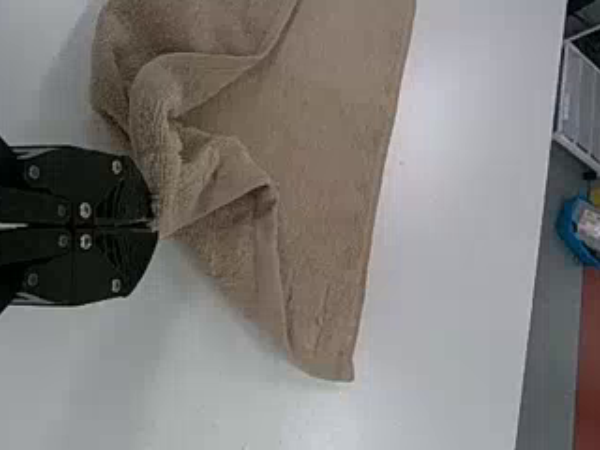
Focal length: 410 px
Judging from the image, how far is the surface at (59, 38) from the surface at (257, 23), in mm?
131 mm
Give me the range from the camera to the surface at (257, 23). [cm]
29.3 cm
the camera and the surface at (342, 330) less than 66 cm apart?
yes
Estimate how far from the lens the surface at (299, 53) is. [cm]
31.4 cm
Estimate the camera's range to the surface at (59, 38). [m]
0.234 m
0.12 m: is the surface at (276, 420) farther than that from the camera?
yes
